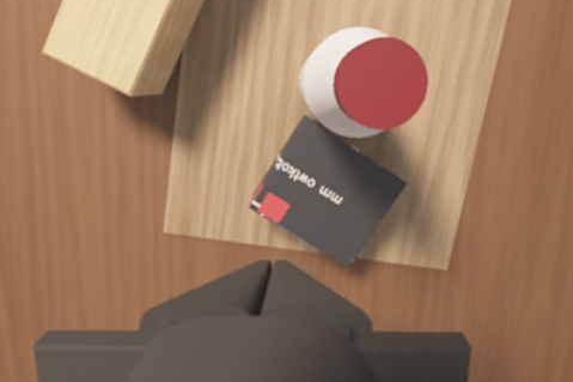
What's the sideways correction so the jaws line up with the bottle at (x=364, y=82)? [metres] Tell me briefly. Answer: Roughly 0.03 metres to the right.
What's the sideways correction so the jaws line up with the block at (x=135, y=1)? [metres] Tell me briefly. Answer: Roughly 0.08 metres to the left.
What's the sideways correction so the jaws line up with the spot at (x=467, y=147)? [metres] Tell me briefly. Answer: Roughly 0.13 metres to the right.
